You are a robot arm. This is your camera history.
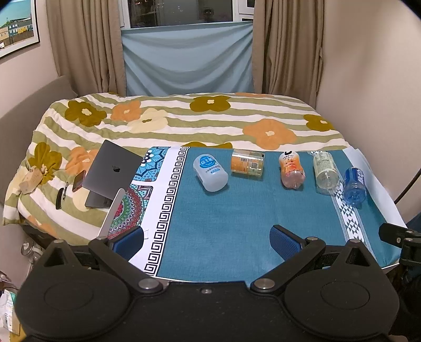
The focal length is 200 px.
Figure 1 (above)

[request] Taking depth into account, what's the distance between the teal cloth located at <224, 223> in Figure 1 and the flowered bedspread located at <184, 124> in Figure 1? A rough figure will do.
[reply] About 0.81 m
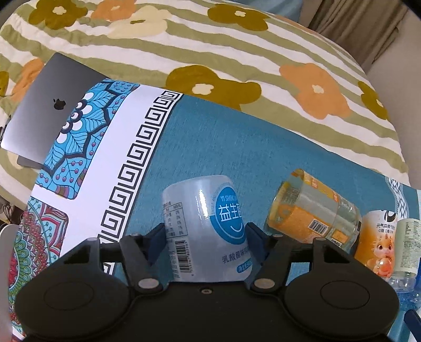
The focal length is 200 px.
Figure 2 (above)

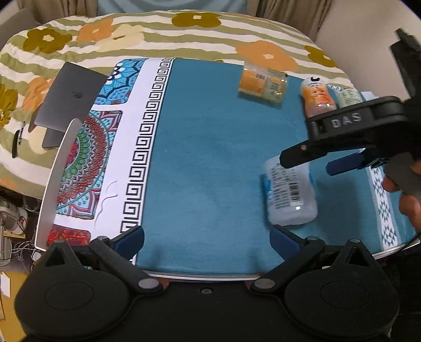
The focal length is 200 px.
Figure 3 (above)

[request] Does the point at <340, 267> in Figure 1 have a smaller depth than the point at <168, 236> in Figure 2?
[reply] Yep
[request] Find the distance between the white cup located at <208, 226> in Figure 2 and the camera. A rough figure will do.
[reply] About 0.12 m
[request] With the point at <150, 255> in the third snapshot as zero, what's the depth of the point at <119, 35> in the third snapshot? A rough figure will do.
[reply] About 0.50 m
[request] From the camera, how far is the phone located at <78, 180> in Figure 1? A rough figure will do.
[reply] About 0.78 m
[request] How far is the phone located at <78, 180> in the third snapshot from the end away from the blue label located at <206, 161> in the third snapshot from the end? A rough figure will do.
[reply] About 0.69 m
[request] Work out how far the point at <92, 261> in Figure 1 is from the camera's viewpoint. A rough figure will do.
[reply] About 0.08 m
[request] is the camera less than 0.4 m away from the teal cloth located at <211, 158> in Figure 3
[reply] Yep
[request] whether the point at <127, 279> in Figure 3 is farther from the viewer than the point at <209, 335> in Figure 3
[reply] Yep
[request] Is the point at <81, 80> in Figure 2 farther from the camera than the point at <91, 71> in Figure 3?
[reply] Nope
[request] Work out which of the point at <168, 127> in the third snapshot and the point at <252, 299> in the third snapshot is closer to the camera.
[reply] The point at <252, 299> in the third snapshot
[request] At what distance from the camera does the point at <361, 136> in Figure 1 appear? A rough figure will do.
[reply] About 0.91 m
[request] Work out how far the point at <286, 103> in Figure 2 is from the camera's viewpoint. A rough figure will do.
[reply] About 0.49 m
